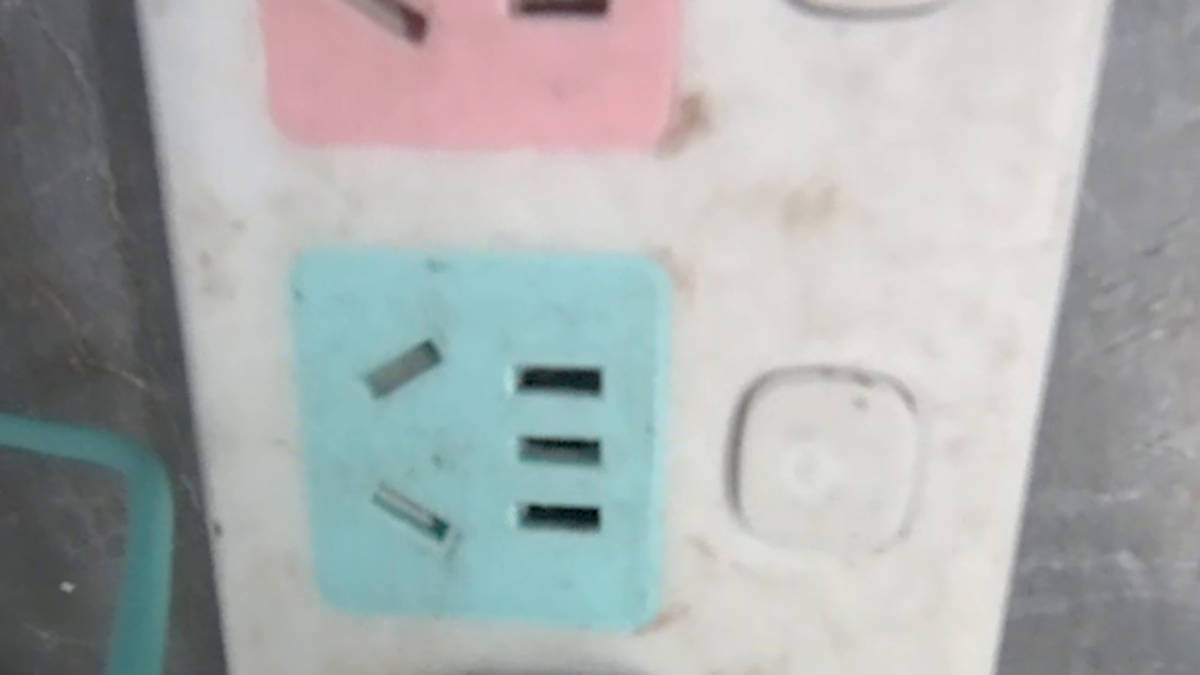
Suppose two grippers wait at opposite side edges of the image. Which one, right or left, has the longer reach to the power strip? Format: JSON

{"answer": "left"}

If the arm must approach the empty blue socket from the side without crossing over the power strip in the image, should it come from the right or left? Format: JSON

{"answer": "left"}

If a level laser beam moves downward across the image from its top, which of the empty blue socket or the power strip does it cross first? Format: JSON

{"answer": "the power strip"}

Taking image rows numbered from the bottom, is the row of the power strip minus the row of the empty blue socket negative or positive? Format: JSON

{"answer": "positive"}

